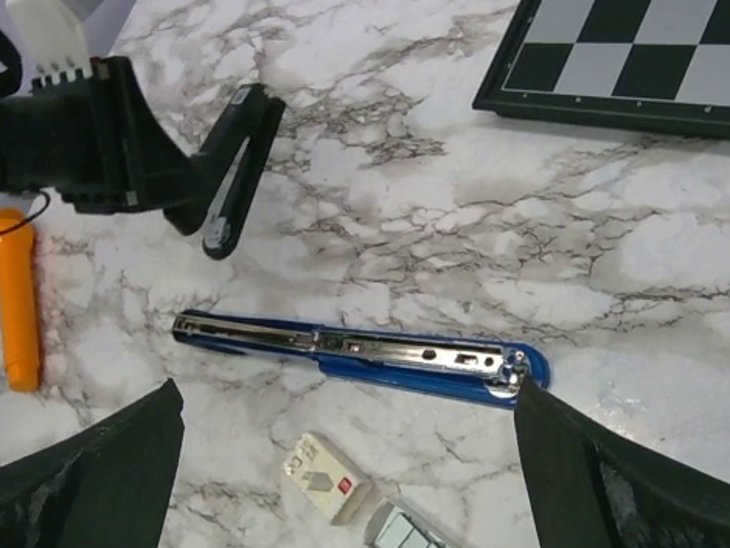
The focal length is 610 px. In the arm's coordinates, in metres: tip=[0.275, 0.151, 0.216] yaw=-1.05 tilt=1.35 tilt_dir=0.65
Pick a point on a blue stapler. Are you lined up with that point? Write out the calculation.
Blue stapler: at (480, 371)
Going straight down, the gripper lands at: (566, 504)
Offset right in the picture ≈ -0.029 m
Offset up in the picture ≈ 0.068 m
Picture right, in the arm's axes = (cos(yaw), sin(yaw)) = (cos(-1.05), sin(-1.05)) = (0.498, -0.867)
Picture up, in the arm's axes = (-sin(yaw), cos(yaw)) = (0.867, 0.498)
Move = offset right × picture right + offset up × picture up = -0.029 × (0.498, -0.867) + 0.068 × (0.867, 0.498) = (0.045, 0.059) m
Goal = tip + move = (0.275, 0.151) + (0.045, 0.059) = (0.320, 0.210) m
Distance to move = √(0.045² + 0.059²) = 0.074 m
Lined up (within 0.02 m)? 0.074 ≥ 0.02, so no
